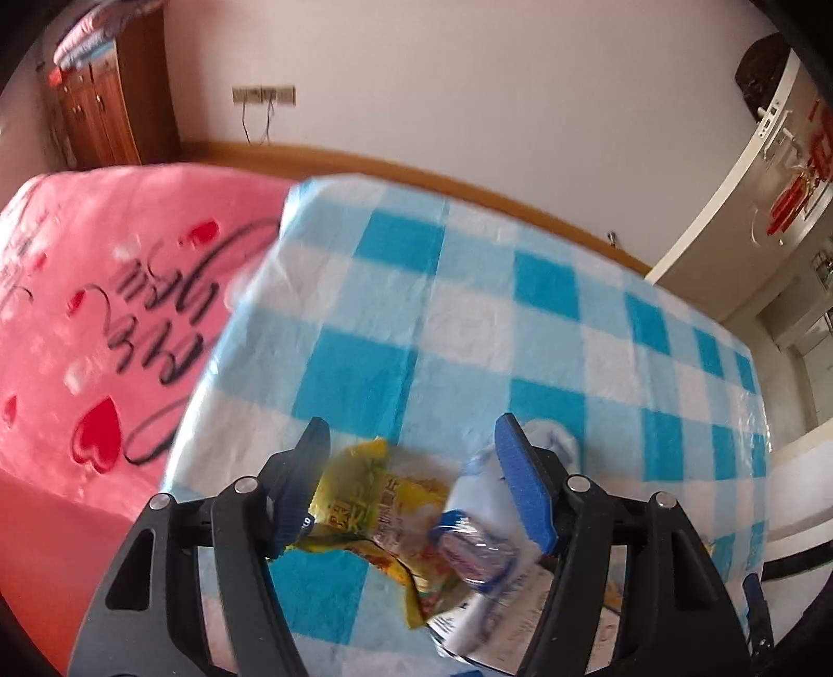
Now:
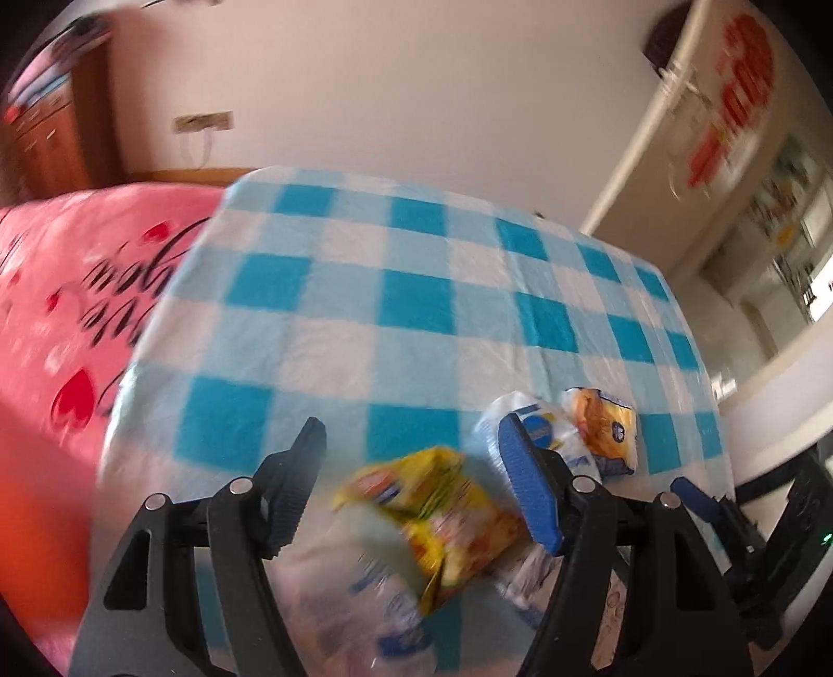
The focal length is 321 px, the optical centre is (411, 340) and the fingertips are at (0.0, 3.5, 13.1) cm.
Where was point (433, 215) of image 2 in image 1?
[566, 286]
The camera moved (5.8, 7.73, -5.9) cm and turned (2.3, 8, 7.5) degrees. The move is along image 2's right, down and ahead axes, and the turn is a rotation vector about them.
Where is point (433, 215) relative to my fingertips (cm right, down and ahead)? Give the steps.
In image 1: (566, 286)
Lens distortion: too large to triangulate
Depth by eye: about 30.1 cm
Right of the camera: about 2.2 cm
Down from the camera: about -12.4 cm
From the fingertips = (right, down, depth) - fingertips = (2.2, -12.4, 30.1) - (0.0, 3.5, 13.1) = (2.2, -15.9, 17.0) cm
Between the fingers? no
